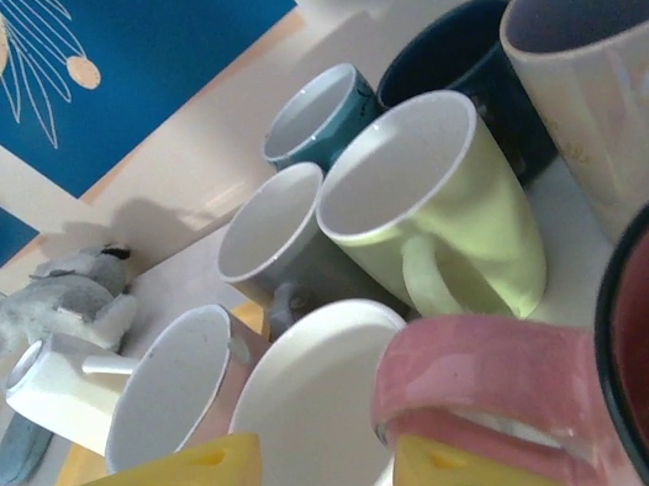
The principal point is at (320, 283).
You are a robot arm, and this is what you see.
Along the camera axes (x right, y down, z forward), how far is the white mug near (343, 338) from the camera in each direction? Give signed values in centimetres.
(0.9, 2.1, 18.2)
Express the location of the handle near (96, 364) relative to the camera as a 3D vector in centimetres, with the axes being x right, y down, z forward.
(-18.0, 6.5, 38.7)
